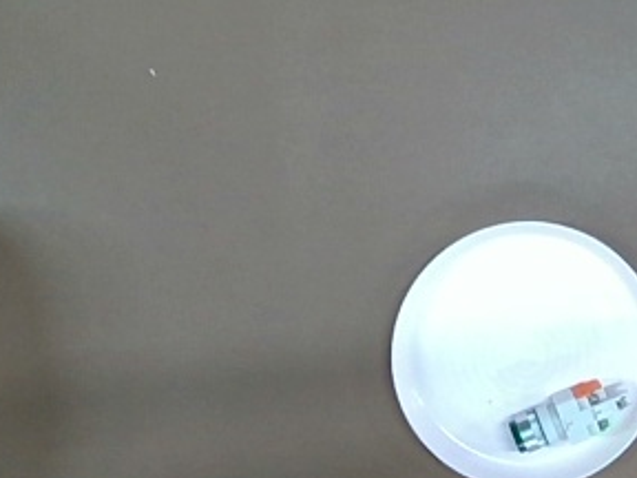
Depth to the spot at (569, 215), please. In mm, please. approx. 572 millimetres
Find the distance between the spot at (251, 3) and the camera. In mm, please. approx. 611 millimetres
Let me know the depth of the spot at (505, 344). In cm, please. approx. 57.8 centimetres
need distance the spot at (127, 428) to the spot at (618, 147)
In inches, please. approx. 15.7 inches
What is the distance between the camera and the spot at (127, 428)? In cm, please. approx. 63.6 centimetres
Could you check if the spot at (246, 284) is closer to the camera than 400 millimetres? no
